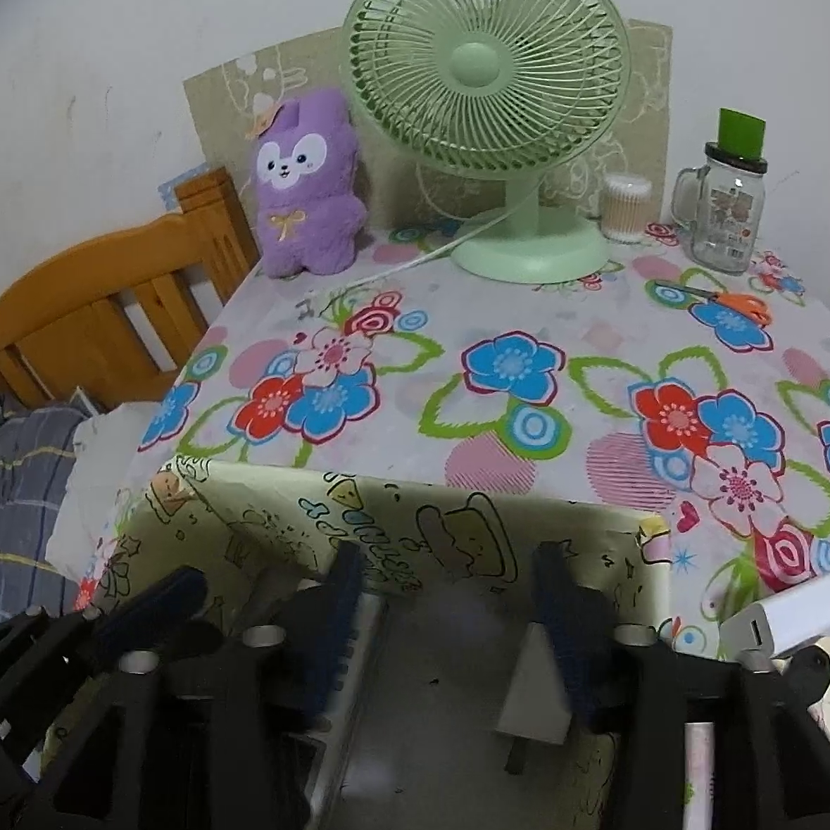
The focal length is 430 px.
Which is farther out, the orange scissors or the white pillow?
white pillow

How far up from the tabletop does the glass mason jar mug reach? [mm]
126

